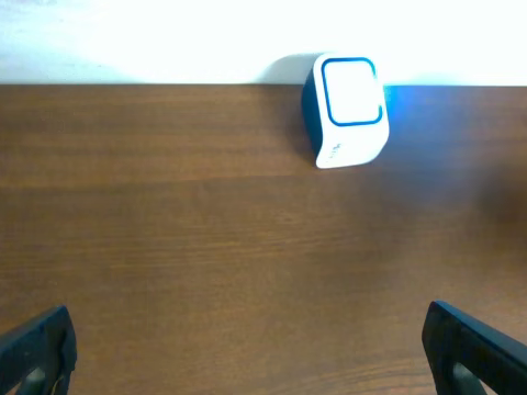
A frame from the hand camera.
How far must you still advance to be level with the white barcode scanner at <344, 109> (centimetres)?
Around 37.5 centimetres.
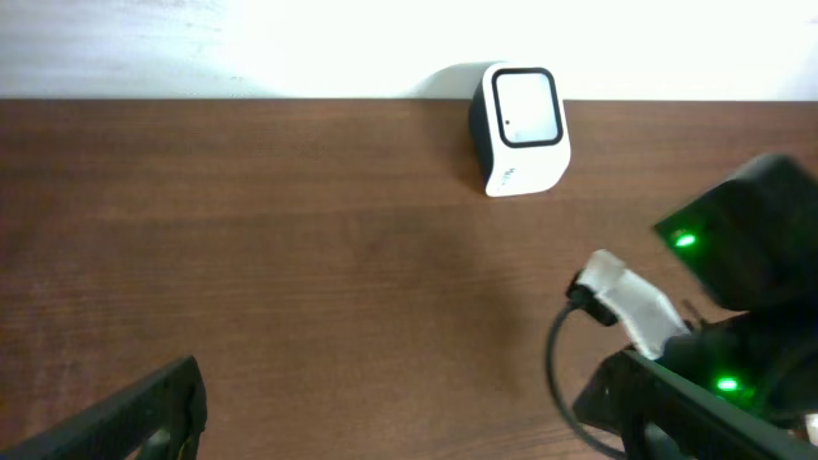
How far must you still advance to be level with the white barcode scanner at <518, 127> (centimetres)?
Around 37.5 centimetres.
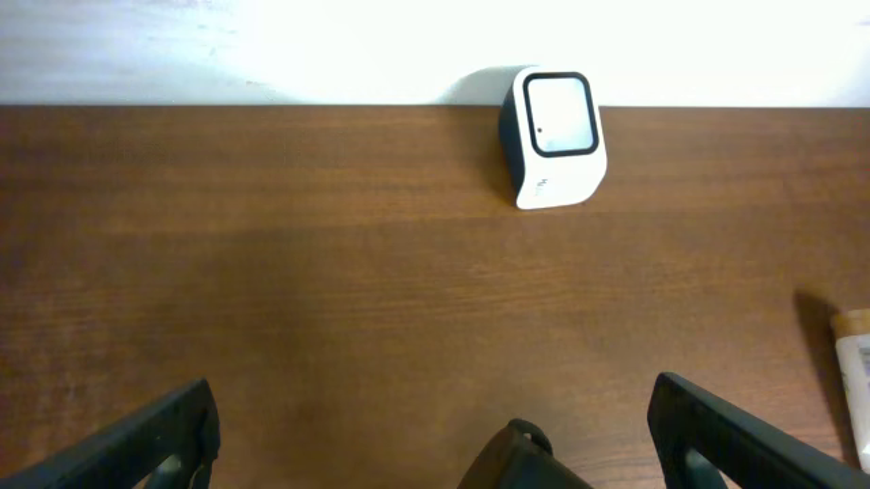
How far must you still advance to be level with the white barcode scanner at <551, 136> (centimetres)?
Around 37.4 centimetres.
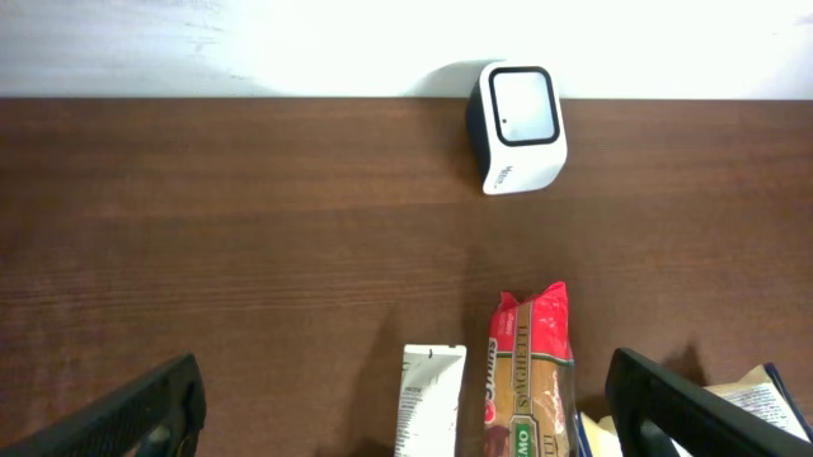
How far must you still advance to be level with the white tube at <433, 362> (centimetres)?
Around 19.1 centimetres.
